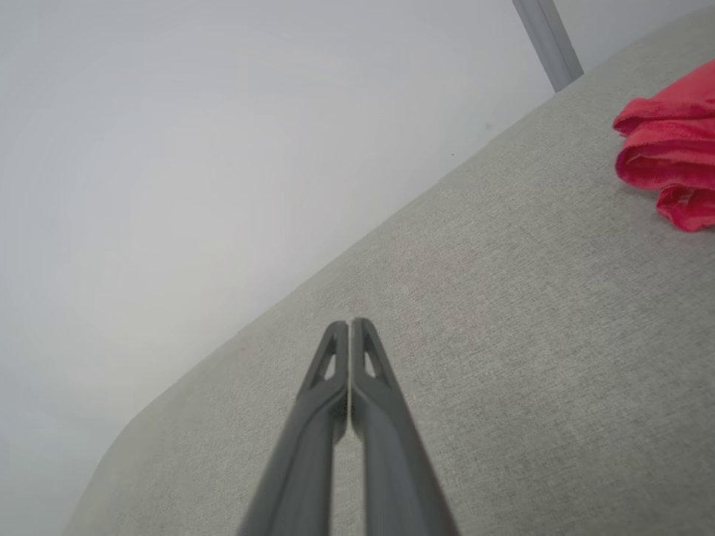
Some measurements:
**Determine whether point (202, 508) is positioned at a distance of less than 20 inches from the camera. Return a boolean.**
True

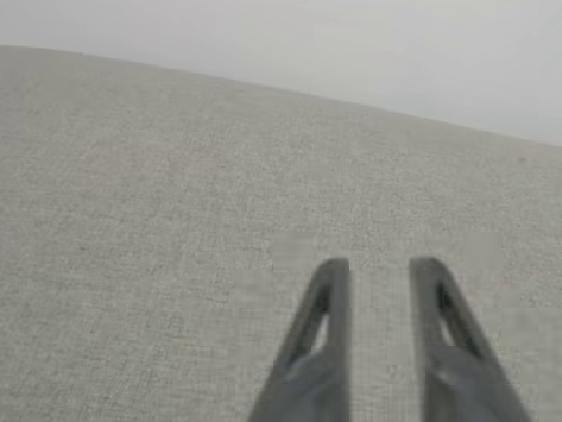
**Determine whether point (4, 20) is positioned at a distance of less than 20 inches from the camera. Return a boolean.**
False

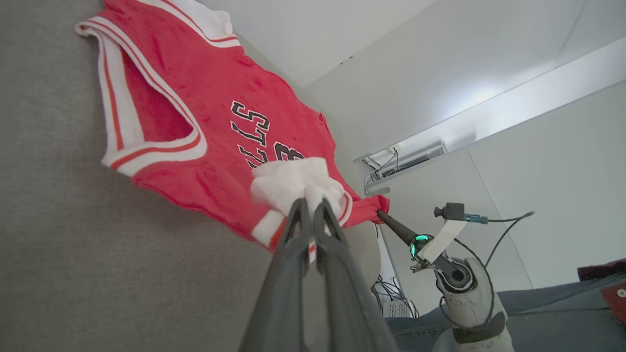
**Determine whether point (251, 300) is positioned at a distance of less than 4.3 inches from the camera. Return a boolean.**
False

